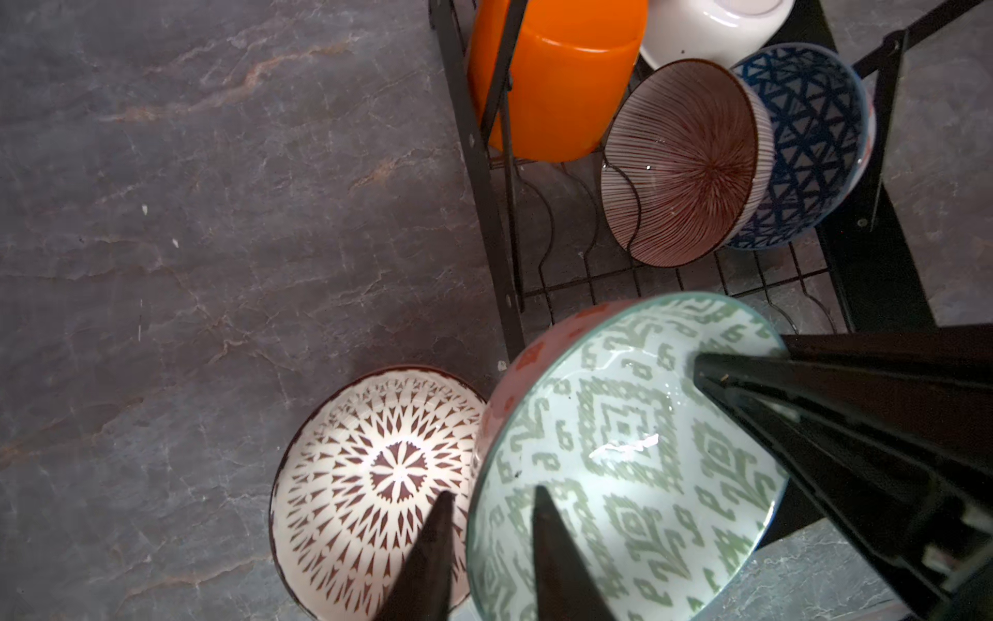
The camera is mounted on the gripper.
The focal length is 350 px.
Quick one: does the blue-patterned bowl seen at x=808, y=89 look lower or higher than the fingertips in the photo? In the photo, the blue-patterned bowl seen at x=808, y=89 appears higher than the fingertips.
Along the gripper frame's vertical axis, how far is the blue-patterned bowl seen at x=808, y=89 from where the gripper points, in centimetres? The gripper's vertical error to the blue-patterned bowl seen at x=808, y=89, expressed in its own frame, is 10.5 centimetres up.
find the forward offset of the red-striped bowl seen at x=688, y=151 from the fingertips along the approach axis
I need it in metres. Estimated 0.205 metres.
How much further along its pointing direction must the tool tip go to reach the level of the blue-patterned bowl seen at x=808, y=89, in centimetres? About 20.1 centimetres, forward only.
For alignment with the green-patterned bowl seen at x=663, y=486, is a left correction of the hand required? No.
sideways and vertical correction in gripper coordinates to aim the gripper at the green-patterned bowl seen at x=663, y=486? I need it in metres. It's 0.073 metres to the right and 0.043 metres down in the gripper's frame.
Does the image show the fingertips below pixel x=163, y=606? No.
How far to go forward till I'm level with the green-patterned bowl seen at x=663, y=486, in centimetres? Something like 3.9 centimetres.
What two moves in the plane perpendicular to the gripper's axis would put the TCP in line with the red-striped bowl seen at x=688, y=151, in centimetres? In the gripper frame, pointing the fingers straight at the red-striped bowl seen at x=688, y=151 calls for a shift of 13.9 centimetres to the right and 6.9 centimetres up.
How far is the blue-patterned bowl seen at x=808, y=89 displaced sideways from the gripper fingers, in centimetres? From here, 20.7 centimetres to the right.
